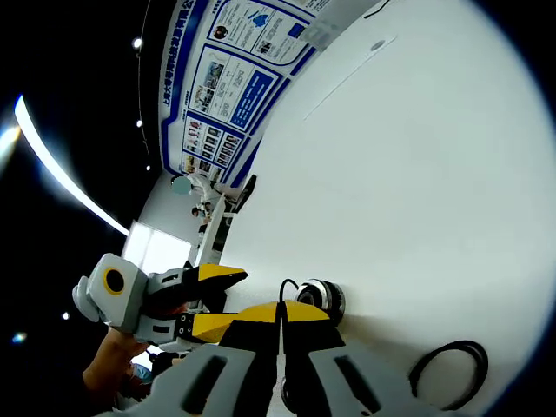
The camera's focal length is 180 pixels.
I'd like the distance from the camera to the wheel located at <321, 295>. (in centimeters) 11.8 cm.
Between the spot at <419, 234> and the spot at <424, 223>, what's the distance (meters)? 0.007 m.
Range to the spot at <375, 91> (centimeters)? 17.2 cm.
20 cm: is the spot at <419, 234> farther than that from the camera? No.
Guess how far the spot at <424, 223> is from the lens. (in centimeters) 8.6 cm.
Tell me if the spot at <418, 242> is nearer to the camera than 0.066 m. No.
